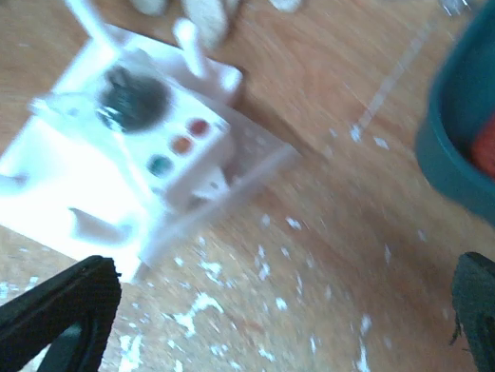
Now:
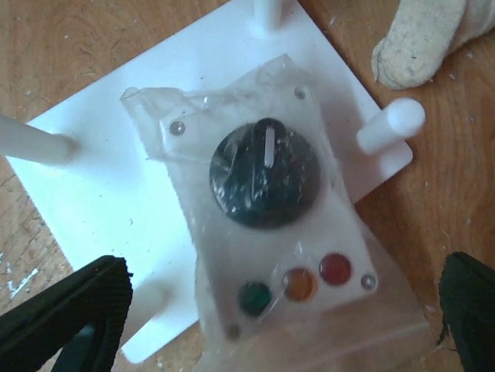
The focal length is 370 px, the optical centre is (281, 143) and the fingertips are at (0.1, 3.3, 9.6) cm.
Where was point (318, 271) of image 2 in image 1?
[188, 133]
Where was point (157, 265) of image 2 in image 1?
[112, 217]
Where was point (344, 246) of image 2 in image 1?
[195, 113]
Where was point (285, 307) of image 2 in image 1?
[181, 162]
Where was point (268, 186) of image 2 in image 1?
[127, 95]
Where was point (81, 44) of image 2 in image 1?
out of view
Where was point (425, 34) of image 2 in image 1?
[204, 3]
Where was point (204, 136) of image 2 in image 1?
[90, 106]
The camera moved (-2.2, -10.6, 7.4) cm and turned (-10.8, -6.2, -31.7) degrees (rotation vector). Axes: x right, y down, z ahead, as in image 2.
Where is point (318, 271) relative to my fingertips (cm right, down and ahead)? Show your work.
Match in image 1: (188, 133)
Lens distortion: small
Corrected for the turn = (188, 133) rotated by (10.8, 6.2, 31.7) degrees = (264, 29)
Shift in y = 29 − 271 = -242 px
Pixels from centre = 29 − 143 = -114 px
Depth = (focal length × move down − pixels from centre × move ahead) / shift = (370 × (-10.6) − (-114) × 7.4) / (-242) = (-3922 − (-843.6)) / (-242) = -3078.4 / (-242) = 12.7 cm
Right of the camera = (x − centre x) × depth / focal length = (318 − 281) × 12.7 / 370 = 1.3 cm
Down from the camera = (y − centre y) × depth / focal length = (271 − 143) × 12.7 / 370 = 4.4 cm
From the fingertips = (right, down, depth) − fingertips = (1.3, 4.4, 12.7) − (0.1, 3.3, 9.6) = (1.2, 1.1, 3.1) cm
Between the fingers? no
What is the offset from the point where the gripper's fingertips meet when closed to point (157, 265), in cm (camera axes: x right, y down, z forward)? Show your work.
Match in image 1: (112, 217)
Lens distortion: small
Corrected for the turn = (112, 217) rotated by (10.8, 6.2, 31.7) degrees = (162, 63)
Shift in y = 63 − 265 = -202 px
Pixels from centre = 63 − 143 = -80 px
Depth = (focal length × move down − pixels from centre × move ahead) / shift = (370 × (-10.6) − (-80) × 7.4) / (-202) = (-3922 − (-592)) / (-202) = -3330 / (-202) = 16.5 cm
Right of the camera = (x − centre x) × depth / focal length = (157 − 281) × 16.5 / 370 = -5.5 cm
Down from the camera = (y − centre y) × depth / focal length = (265 − 143) × 16.5 / 370 = 5.4 cm
From the fingertips = (right, down, depth) − fingertips = (-5.5, 5.4, 16.5) − (0.1, 3.3, 9.6) = (-5.6, 2.1, 6.9) cm
Between the fingers? no
